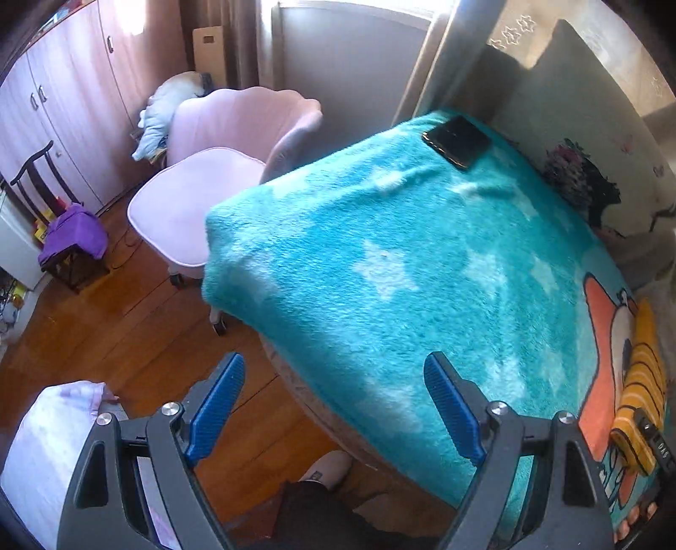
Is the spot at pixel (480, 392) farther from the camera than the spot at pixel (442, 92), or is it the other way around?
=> the spot at pixel (442, 92)
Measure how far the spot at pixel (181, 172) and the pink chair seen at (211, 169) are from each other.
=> about 4.1 inches
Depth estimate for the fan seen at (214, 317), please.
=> no fan in view
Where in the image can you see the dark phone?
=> (459, 141)
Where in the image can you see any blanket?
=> (402, 271)
